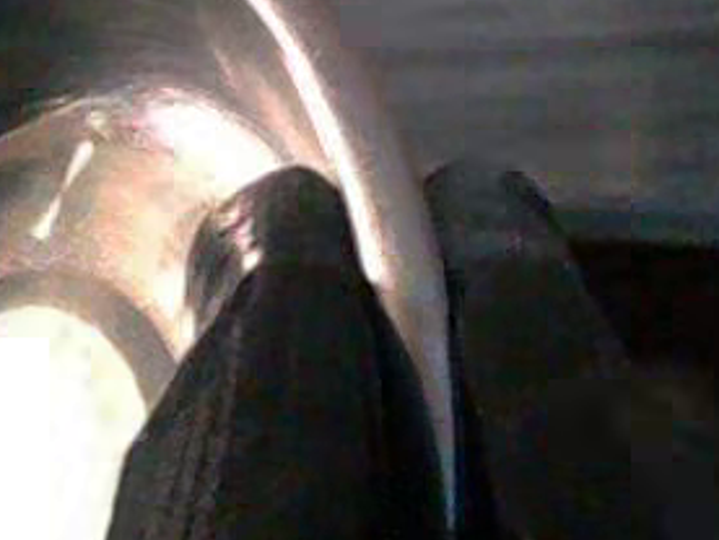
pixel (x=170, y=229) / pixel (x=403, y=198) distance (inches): 2
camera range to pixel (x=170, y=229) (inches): 5
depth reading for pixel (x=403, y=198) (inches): 3
